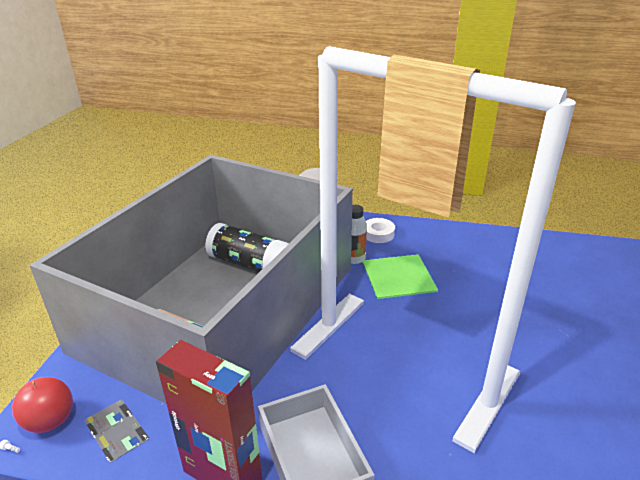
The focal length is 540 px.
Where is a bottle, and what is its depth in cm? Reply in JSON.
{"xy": [242, 247], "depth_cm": 96.6}
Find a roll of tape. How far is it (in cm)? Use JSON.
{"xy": [382, 234], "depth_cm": 106.8}
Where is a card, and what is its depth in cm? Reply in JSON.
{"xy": [116, 430], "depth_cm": 71.5}
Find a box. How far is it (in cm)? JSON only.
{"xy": [210, 414], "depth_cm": 55.2}
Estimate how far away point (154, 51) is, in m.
3.525
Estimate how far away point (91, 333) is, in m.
0.752
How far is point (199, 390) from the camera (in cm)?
53.9
